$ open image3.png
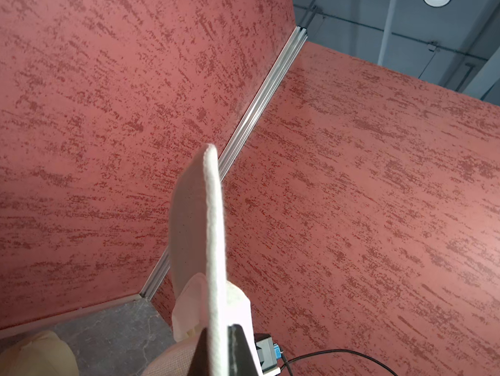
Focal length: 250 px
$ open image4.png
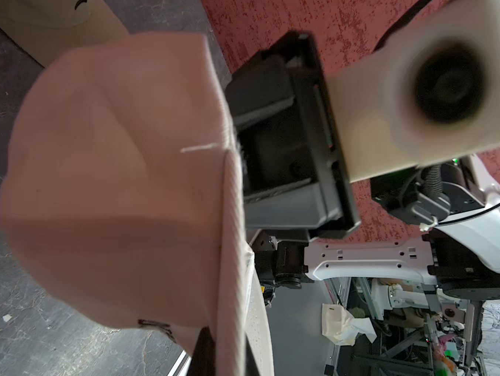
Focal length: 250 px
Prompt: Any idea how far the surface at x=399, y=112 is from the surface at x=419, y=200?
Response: roughly 6.0 inches

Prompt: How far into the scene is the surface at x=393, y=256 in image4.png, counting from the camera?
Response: roughly 16.5 inches

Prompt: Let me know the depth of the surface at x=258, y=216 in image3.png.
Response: roughly 30.1 inches

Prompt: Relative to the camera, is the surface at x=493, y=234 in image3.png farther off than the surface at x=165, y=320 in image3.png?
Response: no

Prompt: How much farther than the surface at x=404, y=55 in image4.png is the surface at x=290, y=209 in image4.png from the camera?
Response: roughly 1.3 inches

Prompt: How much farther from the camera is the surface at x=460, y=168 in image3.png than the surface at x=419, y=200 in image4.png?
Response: 16.6 inches

